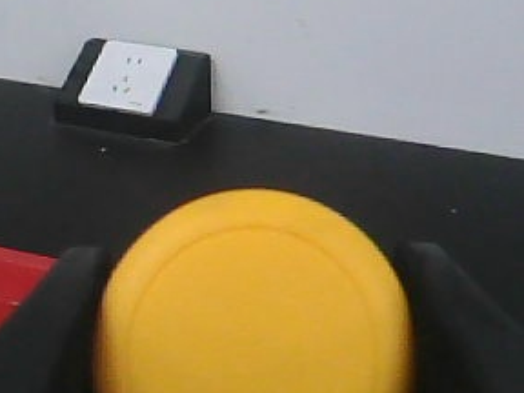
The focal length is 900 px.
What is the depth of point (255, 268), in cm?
10.5
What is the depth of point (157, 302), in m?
0.101
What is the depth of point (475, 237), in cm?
75.6
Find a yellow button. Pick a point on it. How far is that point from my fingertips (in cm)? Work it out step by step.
Where the fingertips would meet: at (249, 313), depth ≈ 12.0 cm
Yellow button: at (257, 335), depth ≈ 9.6 cm
Ahead = object depth - fingertip depth = 9.6 - 12.0 = -2.4 cm
Right of the fingertips ≈ 0.1 cm
Down from the fingertips ≈ -0.4 cm
Straight-line distance = √(ahead² + right² + down²) = √((-2.4)² + 0.1² + (-0.4)²) = 2.4 cm
